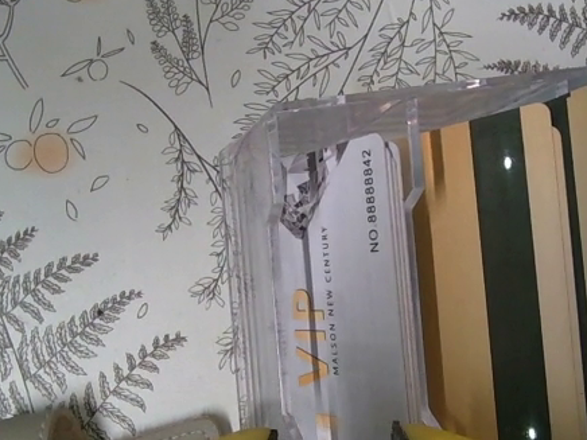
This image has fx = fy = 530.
Input: What's the camera's distance to the credit cards near (x=527, y=294)?
Output: Looks like 11.2cm.
Input: What's the additional depth of the spot at pixel (x=112, y=296) compared with the pale VIP card near (x=339, y=319)?
Output: Around 3.8cm deeper.
Input: In this picture, how far from the camera is the spot at pixel (x=449, y=198)?
Output: It's roughly 12.6cm from the lens.
